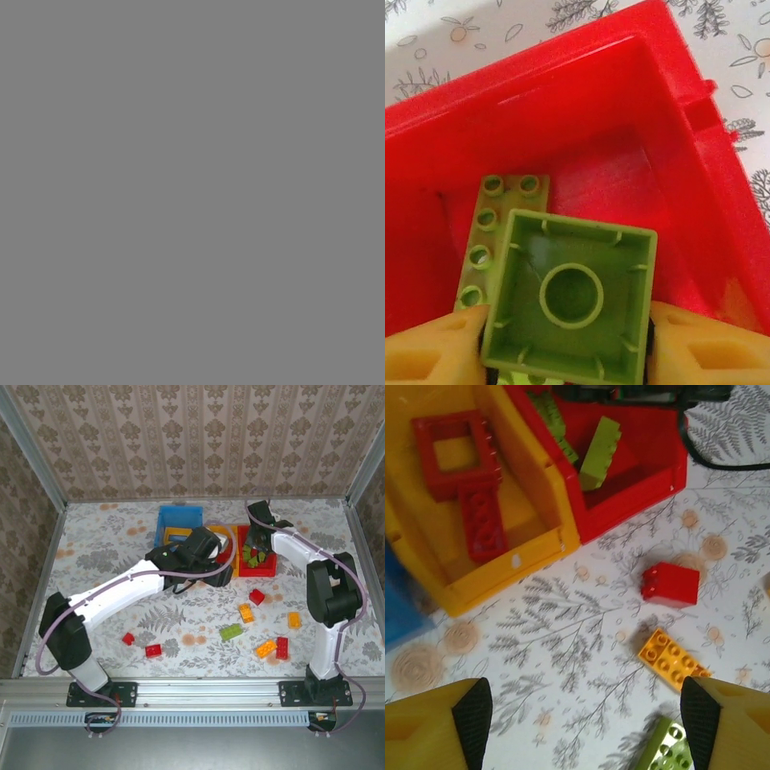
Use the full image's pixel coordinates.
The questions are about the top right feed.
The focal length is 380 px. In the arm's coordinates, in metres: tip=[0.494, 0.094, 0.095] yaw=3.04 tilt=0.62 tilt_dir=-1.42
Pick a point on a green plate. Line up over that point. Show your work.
Green plate: at (492, 227)
Going straight down, the gripper lands at: (565, 321)
Error right in the picture ≈ -0.038 m
Error up in the picture ≈ 0.025 m
Picture right, in the arm's axes = (cos(yaw), sin(yaw)) = (cos(3.04), sin(3.04)) = (-0.995, 0.101)
Picture up, in the arm's axes = (-sin(yaw), cos(yaw)) = (-0.101, -0.995)
Move = error right × picture right + error up × picture up = -0.038 × (-0.995, 0.101) + 0.025 × (-0.101, -0.995) = (0.035, -0.029) m
Target = tip + move = (0.494, 0.094) + (0.035, -0.029) = (0.529, 0.065) m
Length of the move = √(0.035² + (-0.029)²) = 0.045 m
Lined up before moving (within 0.02 m)? 0.045 ≥ 0.02, so no
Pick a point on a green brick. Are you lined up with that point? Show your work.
Green brick: at (573, 294)
Going straight down, the gripper lands at: (565, 321)
Error right in the picture ≈ 0.004 m
Error up in the picture ≈ 0.007 m
Picture right, in the arm's axes = (cos(yaw), sin(yaw)) = (cos(3.04), sin(3.04)) = (-0.995, 0.101)
Picture up, in the arm's axes = (-sin(yaw), cos(yaw)) = (-0.101, -0.995)
Move = error right × picture right + error up × picture up = 0.004 × (-0.995, 0.101) + 0.007 × (-0.101, -0.995) = (-0.005, -0.007) m
Target = tip + move = (0.494, 0.094) + (-0.005, -0.007) = (0.489, 0.087) m
Length of the move = √((-0.005)² + (-0.007)²) = 0.009 m
Lined up (within 0.02 m)? 0.009 < 0.02, so yes
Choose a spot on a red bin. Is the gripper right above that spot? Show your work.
Red bin: at (539, 54)
Going straight down, the gripper lands at: (565, 321)
Error right in the picture ≈ -0.004 m
Error up in the picture ≈ 0.069 m
Picture right, in the arm's axes = (cos(yaw), sin(yaw)) = (cos(3.04), sin(3.04)) = (-0.995, 0.101)
Picture up, in the arm's axes = (-sin(yaw), cos(yaw)) = (-0.101, -0.995)
Move = error right × picture right + error up × picture up = -0.004 × (-0.995, 0.101) + 0.069 × (-0.101, -0.995) = (-0.003, -0.069) m
Target = tip + move = (0.494, 0.094) + (-0.003, -0.069) = (0.491, 0.025) m
Length of the move = √((-0.003)² + (-0.069)²) = 0.069 m
Lined up (within 0.02 m)? 0.069 ≥ 0.02, so no
